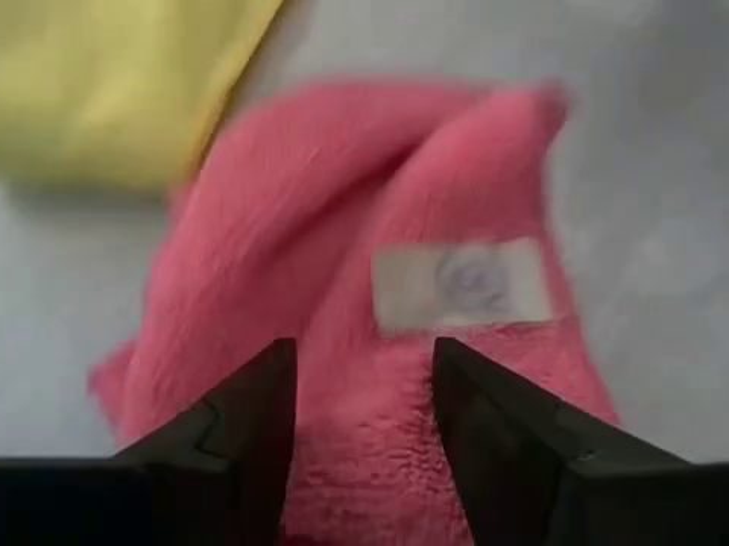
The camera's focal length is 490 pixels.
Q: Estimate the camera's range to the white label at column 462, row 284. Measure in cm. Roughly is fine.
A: Around 12 centimetres
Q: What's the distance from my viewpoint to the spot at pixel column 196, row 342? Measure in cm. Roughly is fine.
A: Around 12 centimetres
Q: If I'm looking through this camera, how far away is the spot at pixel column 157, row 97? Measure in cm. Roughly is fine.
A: Around 15 centimetres
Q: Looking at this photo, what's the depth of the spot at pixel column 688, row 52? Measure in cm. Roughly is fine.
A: Around 19 centimetres
